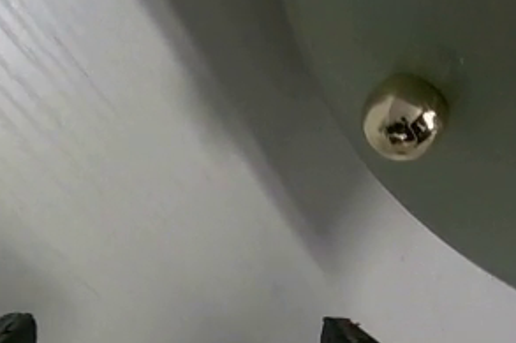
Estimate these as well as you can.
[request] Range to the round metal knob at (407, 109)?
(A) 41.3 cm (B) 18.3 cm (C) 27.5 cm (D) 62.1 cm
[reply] B
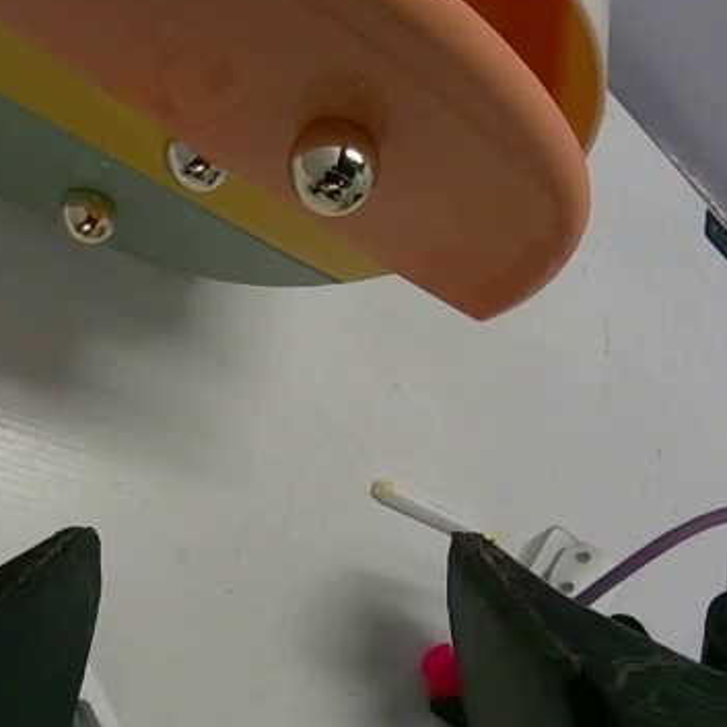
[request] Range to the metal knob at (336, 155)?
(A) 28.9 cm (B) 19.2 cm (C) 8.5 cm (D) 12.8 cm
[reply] B
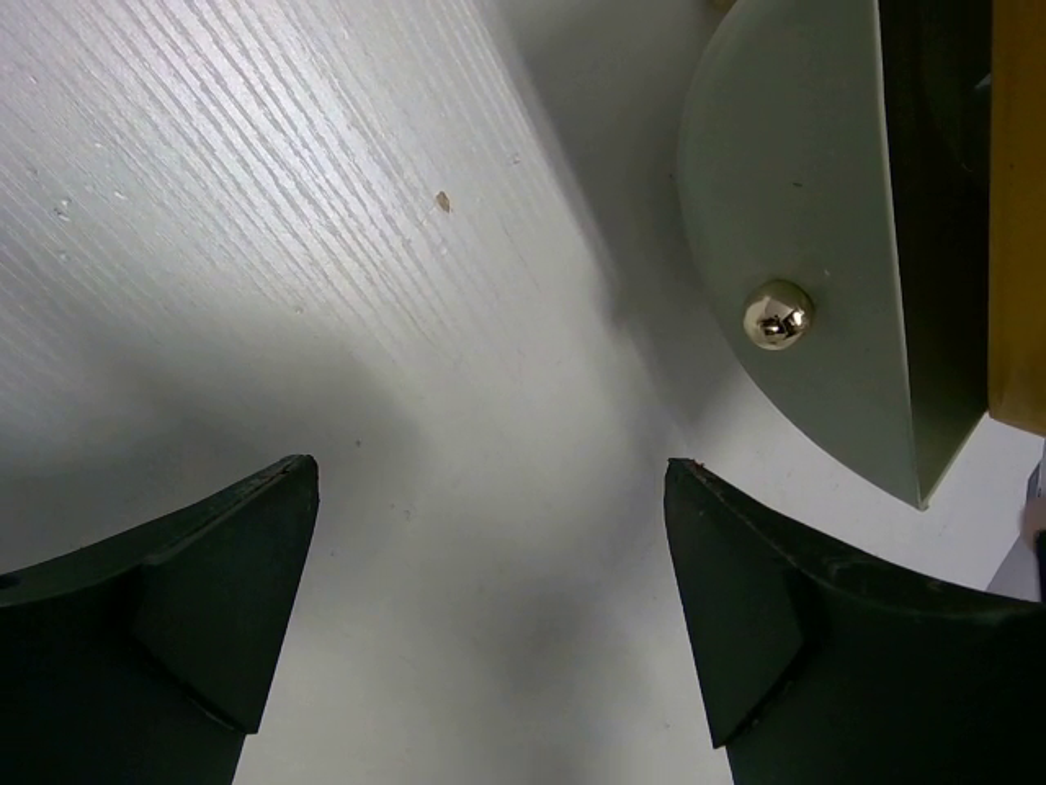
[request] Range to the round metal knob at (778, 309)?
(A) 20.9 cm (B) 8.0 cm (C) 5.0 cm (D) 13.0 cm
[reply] A
